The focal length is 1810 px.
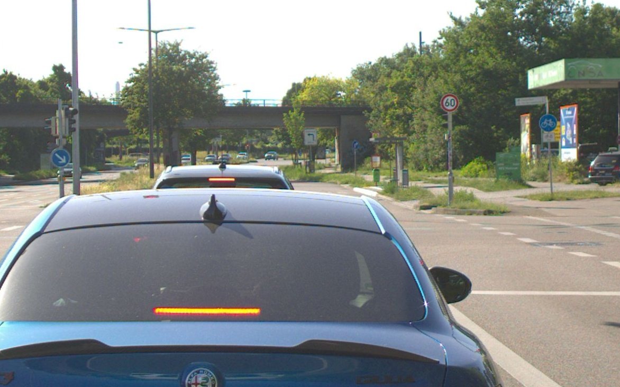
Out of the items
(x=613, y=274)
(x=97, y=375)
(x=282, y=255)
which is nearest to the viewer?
(x=97, y=375)

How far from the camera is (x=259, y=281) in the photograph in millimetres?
4952

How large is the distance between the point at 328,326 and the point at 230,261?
0.41 metres

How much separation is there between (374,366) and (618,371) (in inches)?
368

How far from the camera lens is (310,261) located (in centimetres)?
516

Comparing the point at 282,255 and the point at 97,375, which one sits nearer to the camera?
the point at 97,375

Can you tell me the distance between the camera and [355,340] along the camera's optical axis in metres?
4.89

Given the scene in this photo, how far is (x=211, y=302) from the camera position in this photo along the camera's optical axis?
464 cm

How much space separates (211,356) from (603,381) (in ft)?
28.1

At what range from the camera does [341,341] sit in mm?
4910

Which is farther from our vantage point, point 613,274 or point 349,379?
point 613,274

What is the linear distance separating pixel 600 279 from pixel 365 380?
19.3 metres

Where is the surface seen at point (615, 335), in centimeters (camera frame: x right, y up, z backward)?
(276, -128, -1639)

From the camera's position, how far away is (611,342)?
51.5 ft

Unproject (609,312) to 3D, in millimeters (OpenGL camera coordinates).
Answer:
(3085, -1219, -18706)

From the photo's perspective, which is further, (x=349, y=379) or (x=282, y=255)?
(x=282, y=255)

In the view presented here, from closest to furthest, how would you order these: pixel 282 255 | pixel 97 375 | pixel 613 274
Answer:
pixel 97 375
pixel 282 255
pixel 613 274

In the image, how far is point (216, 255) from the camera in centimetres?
508

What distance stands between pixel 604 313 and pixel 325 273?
14172mm

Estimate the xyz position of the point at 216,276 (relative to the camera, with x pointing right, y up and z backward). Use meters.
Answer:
(-0.25, -0.22, -4.76)

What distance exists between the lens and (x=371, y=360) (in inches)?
187

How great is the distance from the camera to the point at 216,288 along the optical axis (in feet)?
16.7

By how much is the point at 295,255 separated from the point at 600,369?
881 centimetres
